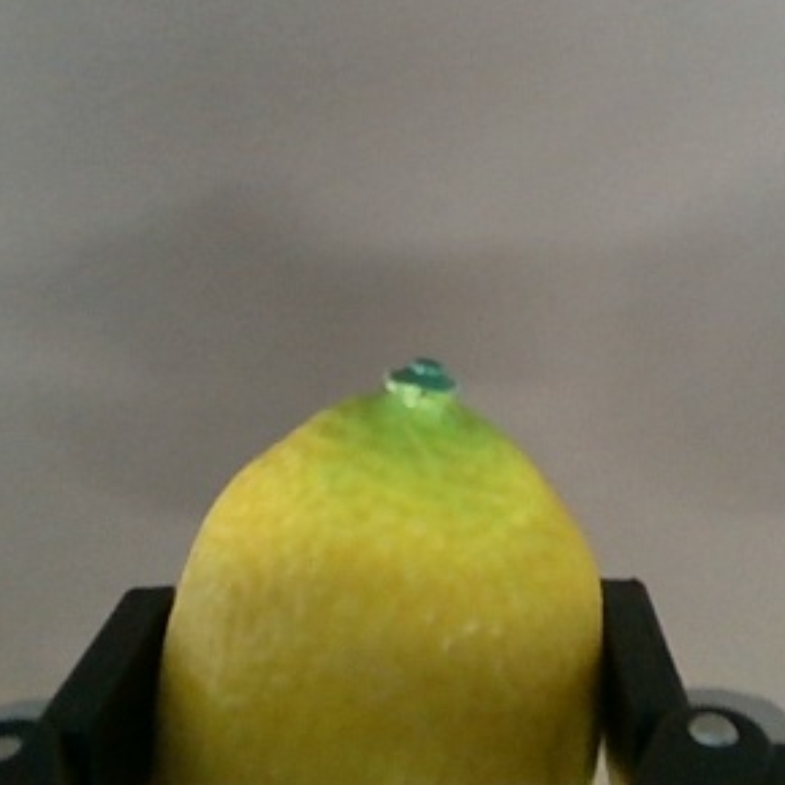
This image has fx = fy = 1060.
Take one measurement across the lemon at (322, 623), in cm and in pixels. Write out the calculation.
Physical span: about 5.6 cm
Edge pixels: (169, 623), (598, 623)
Span in pixels = 598 - 169 = 429 px
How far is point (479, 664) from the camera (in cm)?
12.5
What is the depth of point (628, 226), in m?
0.233
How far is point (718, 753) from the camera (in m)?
0.108
